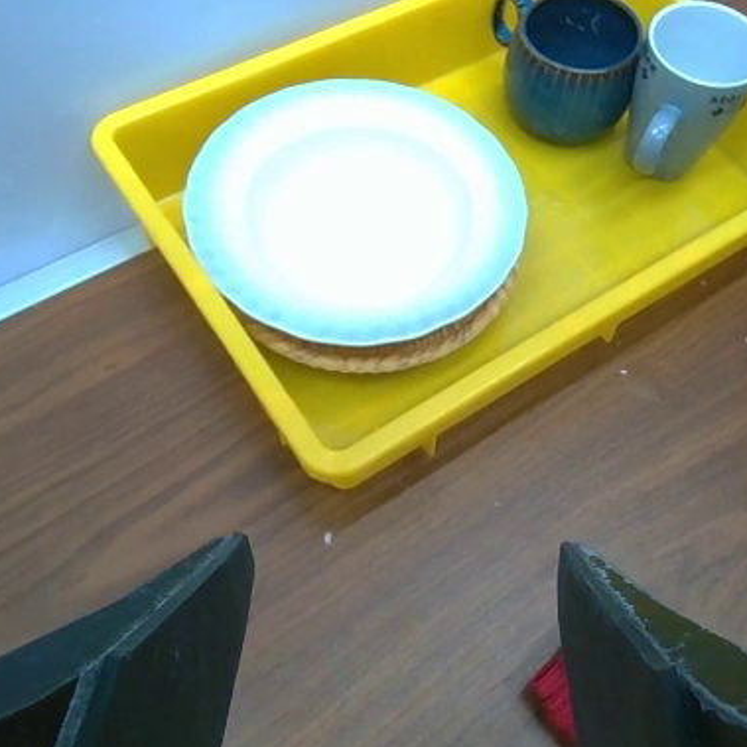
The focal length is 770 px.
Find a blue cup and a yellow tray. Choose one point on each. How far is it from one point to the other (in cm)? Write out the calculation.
Blue cup: at (574, 42), depth ≈ 47.8 cm
Yellow tray: at (617, 239), depth ≈ 47.5 cm
Gap across the image ≈ 12.8 cm
Depth gap = 47.8 - 47.5 = 0.3 cm
Straight-line distance = √(gap across the image² + depth gap²) = √(12.8² + 0.3²) = 12.8 cm
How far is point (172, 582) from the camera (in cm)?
11.7
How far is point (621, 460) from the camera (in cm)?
41.6
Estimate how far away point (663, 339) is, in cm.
45.2
